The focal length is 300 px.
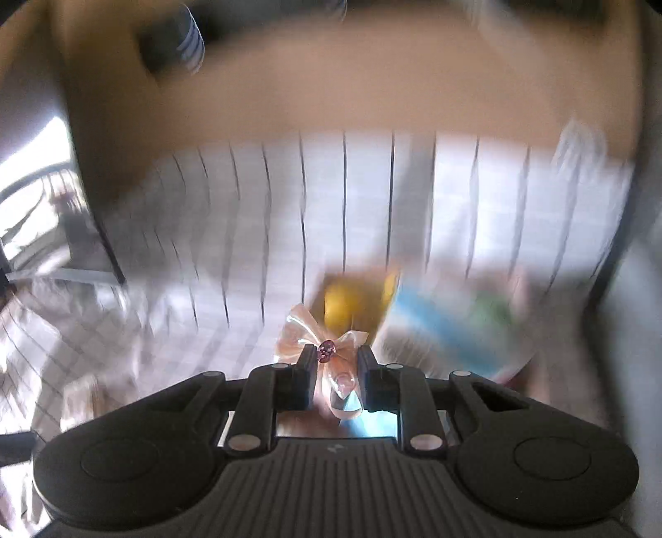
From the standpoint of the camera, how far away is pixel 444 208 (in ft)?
0.962

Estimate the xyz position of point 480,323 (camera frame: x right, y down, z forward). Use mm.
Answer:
(88, 25, 177)

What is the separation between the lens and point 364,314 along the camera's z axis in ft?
0.772

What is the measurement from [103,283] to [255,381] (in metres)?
0.367

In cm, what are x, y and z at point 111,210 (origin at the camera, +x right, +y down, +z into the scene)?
(-36.8, -11.8, 39.3)

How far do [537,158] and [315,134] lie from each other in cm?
22.4

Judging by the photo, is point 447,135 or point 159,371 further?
point 159,371

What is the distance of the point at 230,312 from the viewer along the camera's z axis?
358mm

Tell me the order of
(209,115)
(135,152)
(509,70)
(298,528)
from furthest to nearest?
(135,152), (209,115), (509,70), (298,528)

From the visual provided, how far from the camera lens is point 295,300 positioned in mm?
357

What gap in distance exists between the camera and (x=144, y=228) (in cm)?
40.2

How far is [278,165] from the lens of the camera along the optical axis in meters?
0.320

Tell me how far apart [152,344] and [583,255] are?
20.45 inches

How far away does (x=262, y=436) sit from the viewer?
59 mm

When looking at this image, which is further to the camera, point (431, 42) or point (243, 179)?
point (243, 179)

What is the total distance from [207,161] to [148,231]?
15.3 centimetres

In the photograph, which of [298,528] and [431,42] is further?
[431,42]

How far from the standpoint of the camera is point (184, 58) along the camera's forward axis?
226 millimetres

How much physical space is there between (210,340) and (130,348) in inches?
5.29

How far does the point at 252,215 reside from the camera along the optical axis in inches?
13.77

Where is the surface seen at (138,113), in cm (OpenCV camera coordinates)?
(-27.0, -22.8, 30.8)

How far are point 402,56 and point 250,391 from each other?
0.284 metres

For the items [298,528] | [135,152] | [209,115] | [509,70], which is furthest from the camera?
[135,152]
